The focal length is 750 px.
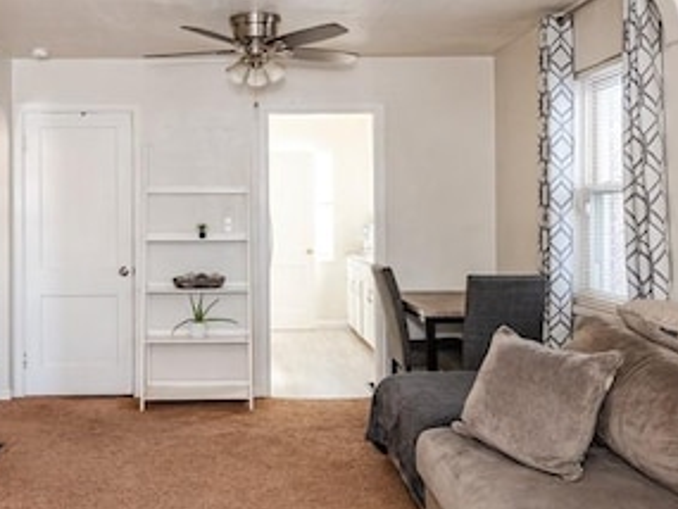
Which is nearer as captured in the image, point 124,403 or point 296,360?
point 124,403

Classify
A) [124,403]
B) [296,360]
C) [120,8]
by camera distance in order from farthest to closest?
[296,360] > [124,403] > [120,8]

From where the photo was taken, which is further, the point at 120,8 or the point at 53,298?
the point at 53,298

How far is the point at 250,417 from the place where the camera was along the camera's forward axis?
4.94m

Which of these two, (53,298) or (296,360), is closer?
(53,298)

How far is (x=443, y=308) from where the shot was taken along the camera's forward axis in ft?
15.0

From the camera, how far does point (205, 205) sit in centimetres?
544

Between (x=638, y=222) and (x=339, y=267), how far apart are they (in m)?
5.82

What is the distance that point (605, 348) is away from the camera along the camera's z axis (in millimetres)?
3072

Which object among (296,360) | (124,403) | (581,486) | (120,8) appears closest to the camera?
(581,486)

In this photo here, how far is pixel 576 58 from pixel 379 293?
1.73 metres

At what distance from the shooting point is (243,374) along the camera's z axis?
5.36m

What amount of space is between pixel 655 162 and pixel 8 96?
4142 millimetres

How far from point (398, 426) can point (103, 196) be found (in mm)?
3001

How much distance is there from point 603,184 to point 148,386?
320 centimetres

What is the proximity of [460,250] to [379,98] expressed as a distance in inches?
49.7

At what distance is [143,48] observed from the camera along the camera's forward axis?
4.92 meters

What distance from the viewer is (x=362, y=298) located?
25.8 feet

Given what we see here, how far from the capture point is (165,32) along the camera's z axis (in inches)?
177

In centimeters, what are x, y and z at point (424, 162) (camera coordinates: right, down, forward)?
(60, -68, 557)

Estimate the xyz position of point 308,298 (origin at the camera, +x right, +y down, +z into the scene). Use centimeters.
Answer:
(-40, 52, 901)

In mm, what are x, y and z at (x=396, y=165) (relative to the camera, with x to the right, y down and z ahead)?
(396, -658, 5544)

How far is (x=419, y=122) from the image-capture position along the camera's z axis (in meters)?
5.56
